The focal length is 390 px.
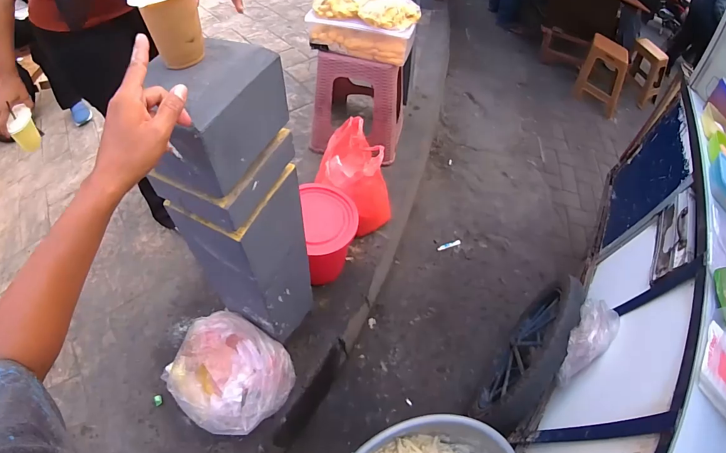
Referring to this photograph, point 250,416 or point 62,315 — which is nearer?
point 62,315

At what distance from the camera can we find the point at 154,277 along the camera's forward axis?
1203 millimetres

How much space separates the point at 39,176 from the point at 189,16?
1.761 meters

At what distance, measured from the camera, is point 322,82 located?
4.335 ft

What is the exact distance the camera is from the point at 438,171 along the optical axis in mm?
1943

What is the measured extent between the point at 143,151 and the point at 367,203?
0.923 metres

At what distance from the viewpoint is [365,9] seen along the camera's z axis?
3.656ft

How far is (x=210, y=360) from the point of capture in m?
0.935

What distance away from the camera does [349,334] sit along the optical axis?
1253mm

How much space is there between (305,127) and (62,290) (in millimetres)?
1544

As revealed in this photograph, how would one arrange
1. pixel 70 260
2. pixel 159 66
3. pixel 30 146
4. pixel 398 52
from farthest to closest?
pixel 398 52 > pixel 30 146 > pixel 159 66 > pixel 70 260

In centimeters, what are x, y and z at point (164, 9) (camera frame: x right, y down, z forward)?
(-21.4, -25.9, 35.2)

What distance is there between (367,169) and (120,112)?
0.855 meters

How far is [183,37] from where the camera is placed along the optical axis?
38.7cm

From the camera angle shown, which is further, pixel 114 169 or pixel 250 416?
pixel 250 416

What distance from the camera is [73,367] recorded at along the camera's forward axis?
101.4 cm

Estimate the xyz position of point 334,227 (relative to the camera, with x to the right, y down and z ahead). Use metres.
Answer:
(-0.080, 0.004, 1.088)

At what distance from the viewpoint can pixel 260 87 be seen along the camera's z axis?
1.532 ft

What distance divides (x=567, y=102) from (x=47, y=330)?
2.906m

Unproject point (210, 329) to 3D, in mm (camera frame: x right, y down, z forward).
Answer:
(-379, 266, 902)

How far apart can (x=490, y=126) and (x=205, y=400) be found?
6.756 ft

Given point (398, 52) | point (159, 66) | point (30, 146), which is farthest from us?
point (398, 52)

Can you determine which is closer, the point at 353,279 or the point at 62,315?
the point at 62,315
